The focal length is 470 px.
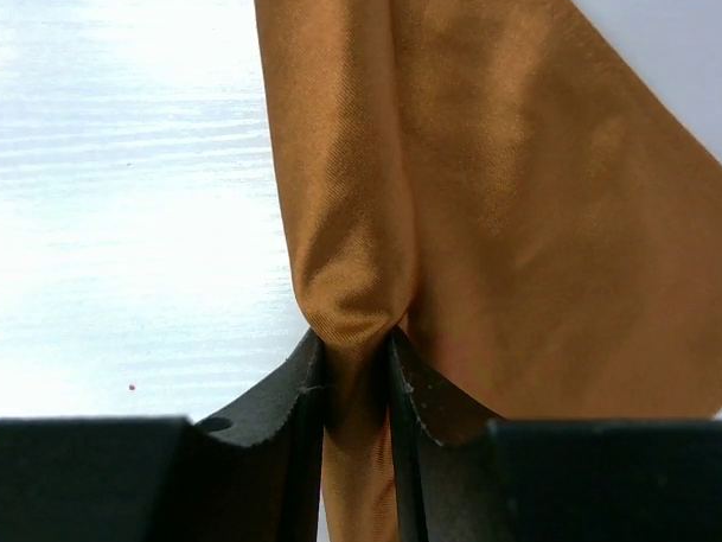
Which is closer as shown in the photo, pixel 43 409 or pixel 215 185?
pixel 215 185

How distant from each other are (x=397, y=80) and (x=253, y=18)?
45 mm

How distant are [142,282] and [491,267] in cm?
11.4

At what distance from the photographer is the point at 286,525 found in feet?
0.23

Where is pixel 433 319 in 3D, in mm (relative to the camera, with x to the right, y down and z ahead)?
(23, 16, 150)

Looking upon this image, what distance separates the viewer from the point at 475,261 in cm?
14.7

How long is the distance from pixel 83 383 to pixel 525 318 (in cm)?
15.4

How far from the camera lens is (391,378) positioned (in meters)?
0.13

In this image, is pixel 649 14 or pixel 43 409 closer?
pixel 649 14

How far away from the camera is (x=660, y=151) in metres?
0.14

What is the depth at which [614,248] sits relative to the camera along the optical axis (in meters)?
0.15

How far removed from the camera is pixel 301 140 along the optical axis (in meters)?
0.13

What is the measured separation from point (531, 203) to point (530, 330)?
0.04 meters

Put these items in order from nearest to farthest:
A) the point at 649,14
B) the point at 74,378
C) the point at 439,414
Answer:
the point at 439,414, the point at 649,14, the point at 74,378

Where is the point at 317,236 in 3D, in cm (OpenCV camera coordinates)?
(-1.2, -0.9, 12.9)

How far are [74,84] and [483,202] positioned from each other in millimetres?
128

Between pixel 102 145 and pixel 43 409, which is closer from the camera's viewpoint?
pixel 102 145

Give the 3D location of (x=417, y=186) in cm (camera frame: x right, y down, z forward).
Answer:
(1.7, -2.6, 14.1)

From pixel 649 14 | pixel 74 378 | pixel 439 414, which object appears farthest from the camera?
pixel 74 378

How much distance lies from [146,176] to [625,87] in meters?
0.15

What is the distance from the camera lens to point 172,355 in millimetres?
158

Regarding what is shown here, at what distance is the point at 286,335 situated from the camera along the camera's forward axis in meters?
0.15

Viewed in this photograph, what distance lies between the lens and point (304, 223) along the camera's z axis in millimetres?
131
